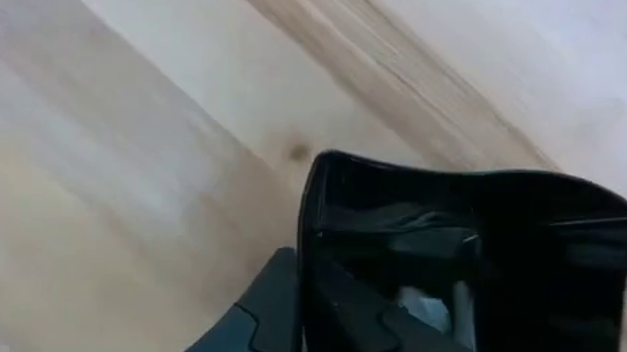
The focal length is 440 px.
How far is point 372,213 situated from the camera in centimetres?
13.1

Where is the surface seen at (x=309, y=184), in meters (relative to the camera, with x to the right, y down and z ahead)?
(-0.002, 0.002, 0.126)

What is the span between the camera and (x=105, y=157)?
0.395 feet

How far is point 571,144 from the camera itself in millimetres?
139

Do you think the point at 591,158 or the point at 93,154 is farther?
the point at 591,158

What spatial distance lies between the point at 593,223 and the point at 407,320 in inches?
3.48

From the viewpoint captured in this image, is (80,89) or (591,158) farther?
(591,158)

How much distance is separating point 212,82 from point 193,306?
0.066m

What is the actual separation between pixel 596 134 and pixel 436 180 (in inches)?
1.99

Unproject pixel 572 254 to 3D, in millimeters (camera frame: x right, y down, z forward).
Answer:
(73, 22, 132)

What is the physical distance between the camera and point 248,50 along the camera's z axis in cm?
12.5

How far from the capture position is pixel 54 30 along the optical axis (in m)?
0.117

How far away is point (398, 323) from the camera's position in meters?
0.069

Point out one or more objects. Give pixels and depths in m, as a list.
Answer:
- square black plate [471,260]: 0.138 m

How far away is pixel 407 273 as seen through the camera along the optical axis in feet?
0.437

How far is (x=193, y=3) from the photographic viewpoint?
122mm
